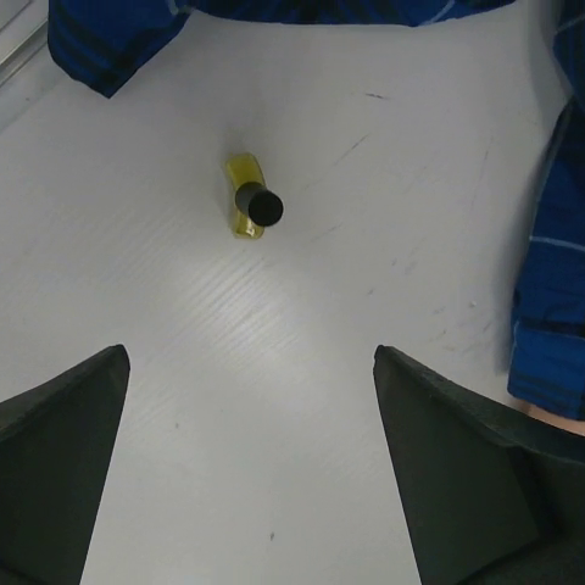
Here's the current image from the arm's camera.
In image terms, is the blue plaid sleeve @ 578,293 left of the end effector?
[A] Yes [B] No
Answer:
B
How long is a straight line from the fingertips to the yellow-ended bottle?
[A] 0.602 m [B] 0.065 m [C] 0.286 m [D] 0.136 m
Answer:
B
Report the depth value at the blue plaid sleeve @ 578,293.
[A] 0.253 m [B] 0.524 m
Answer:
A
